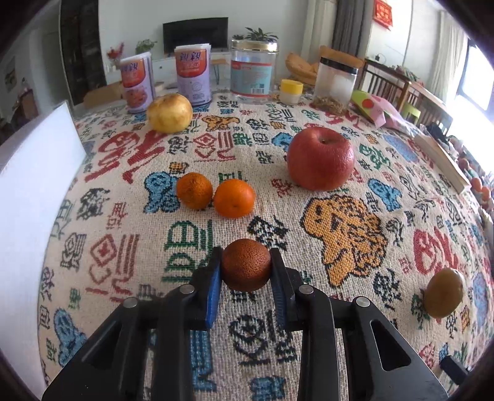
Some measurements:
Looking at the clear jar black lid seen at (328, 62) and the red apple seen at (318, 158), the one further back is the clear jar black lid.
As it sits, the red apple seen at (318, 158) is 5.4 centimetres tall.
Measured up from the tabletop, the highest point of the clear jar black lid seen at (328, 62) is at 10.7 centimetres.
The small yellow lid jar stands 4.3 centimetres high.
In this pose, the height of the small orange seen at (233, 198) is 2.9 centimetres.
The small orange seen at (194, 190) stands 2.9 centimetres high.
